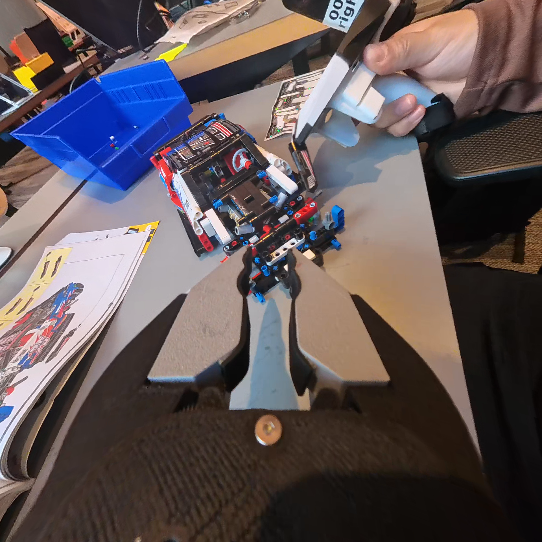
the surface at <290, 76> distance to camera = 0.52 metres
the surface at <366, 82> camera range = 0.19 metres
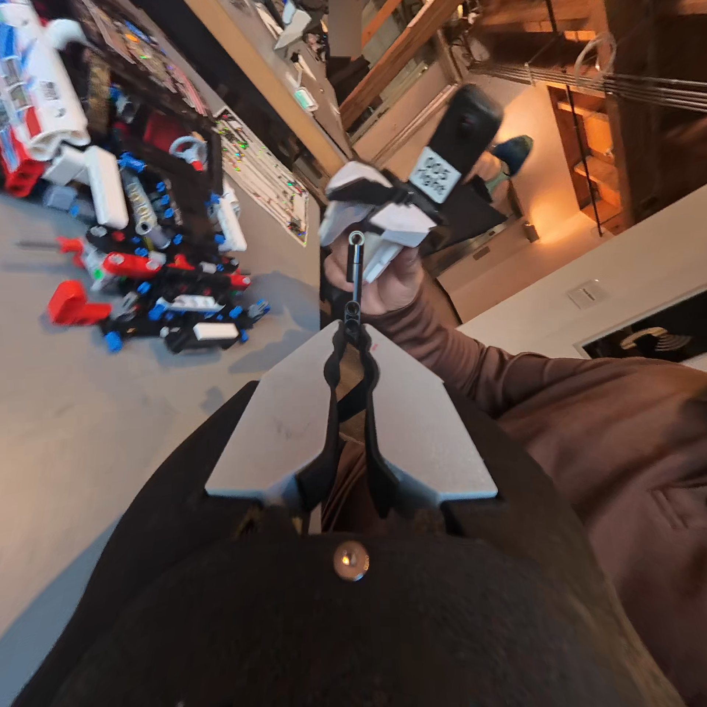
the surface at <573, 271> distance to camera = 2.65 metres
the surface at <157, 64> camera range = 0.19 metres
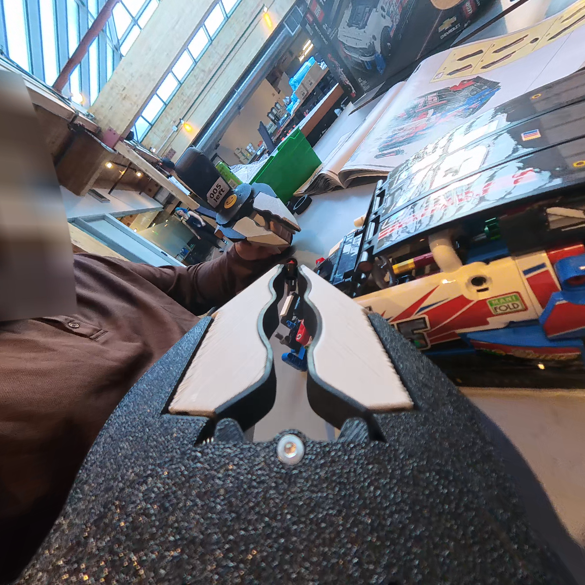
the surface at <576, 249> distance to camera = 0.08 metres
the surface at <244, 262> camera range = 0.44 metres
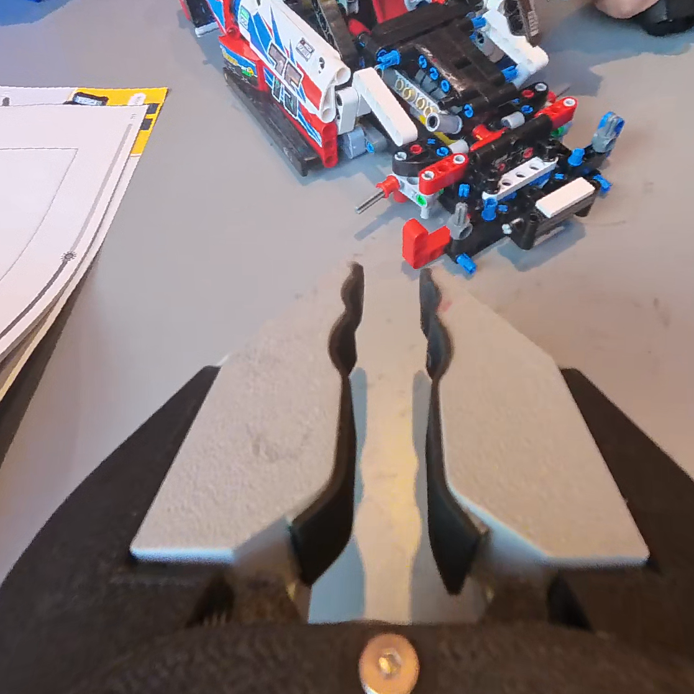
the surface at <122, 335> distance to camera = 0.21 metres
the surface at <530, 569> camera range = 0.06 metres
